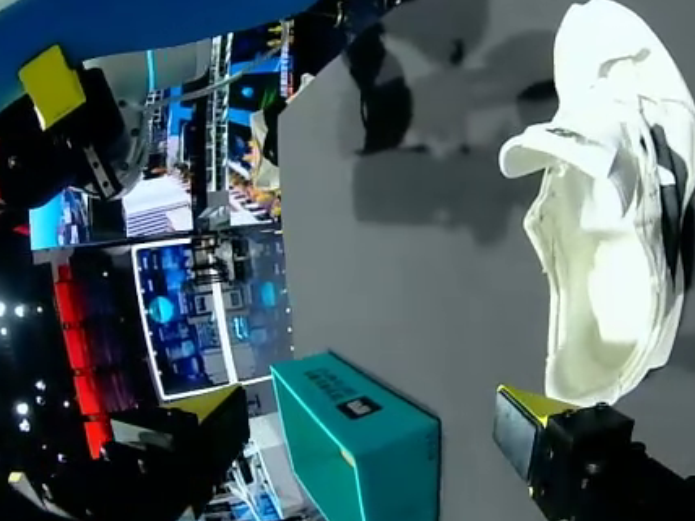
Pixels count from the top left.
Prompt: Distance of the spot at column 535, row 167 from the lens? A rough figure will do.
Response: 15 cm

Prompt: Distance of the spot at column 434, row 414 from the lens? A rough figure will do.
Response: 44 cm

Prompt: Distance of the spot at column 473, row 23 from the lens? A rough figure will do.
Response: 30 cm

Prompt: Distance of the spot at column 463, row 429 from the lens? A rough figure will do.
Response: 39 cm

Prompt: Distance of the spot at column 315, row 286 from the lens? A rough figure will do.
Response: 78 cm

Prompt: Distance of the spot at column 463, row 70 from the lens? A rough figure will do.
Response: 33 cm

